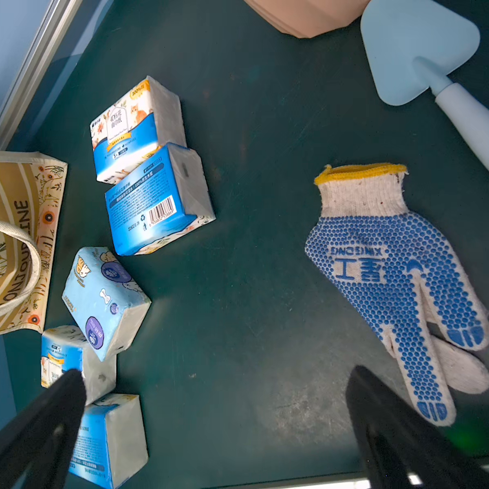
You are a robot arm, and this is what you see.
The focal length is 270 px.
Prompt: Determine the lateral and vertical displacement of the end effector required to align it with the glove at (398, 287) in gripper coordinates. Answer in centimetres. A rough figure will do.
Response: Right 16 cm / down 6 cm.

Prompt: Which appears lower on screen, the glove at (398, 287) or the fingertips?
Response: The fingertips.

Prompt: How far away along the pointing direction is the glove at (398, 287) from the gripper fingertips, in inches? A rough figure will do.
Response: 5 in.

